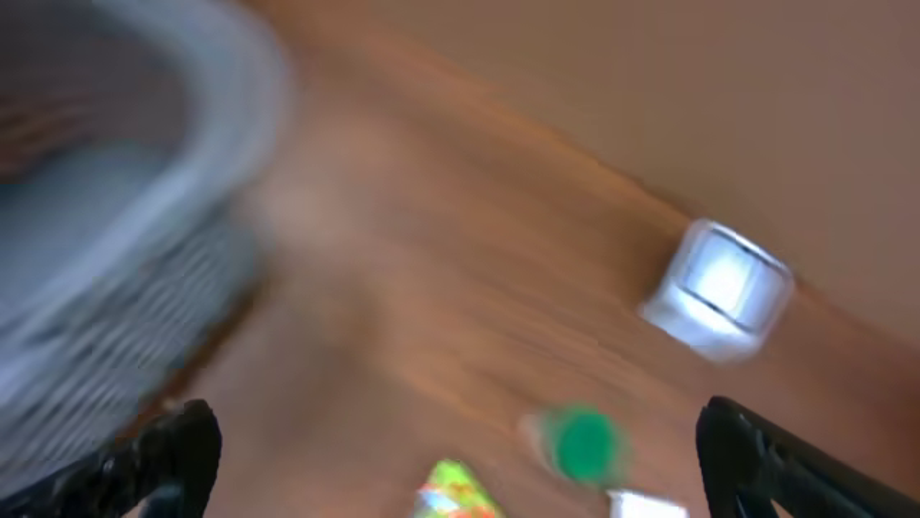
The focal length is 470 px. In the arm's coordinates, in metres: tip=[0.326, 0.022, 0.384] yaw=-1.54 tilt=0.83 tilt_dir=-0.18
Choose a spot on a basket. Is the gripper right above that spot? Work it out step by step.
Basket: pixel (158, 202)
Going straight down, the gripper lands at: (368, 426)
Error right in the image ≈ -0.113 m
Error up in the image ≈ 0.094 m
Image right, in the arm's axes = (cos(yaw), sin(yaw)) = (cos(-1.54), sin(-1.54)) = (0.031, -1.000)
Image up, in the arm's axes = (-sin(yaw), cos(yaw)) = (1.000, 0.031)
Move = error right × image right + error up × image up = -0.113 × (0.031, -1.000) + 0.094 × (1.000, 0.031) = (0.090, 0.116) m
Target = tip + move = (0.326, 0.022) + (0.090, 0.116) = (0.416, 0.138) m
Length of the move = √(0.090² + 0.116²) = 0.147 m
Lined up (within 0.02 m)? 0.147 ≥ 0.02, so no
